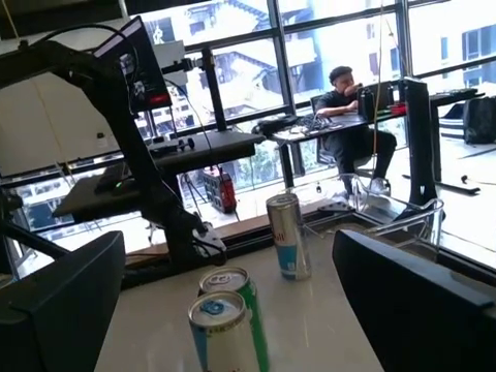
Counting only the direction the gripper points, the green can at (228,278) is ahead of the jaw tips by 0.211 m.
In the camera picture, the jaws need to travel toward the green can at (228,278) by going down.
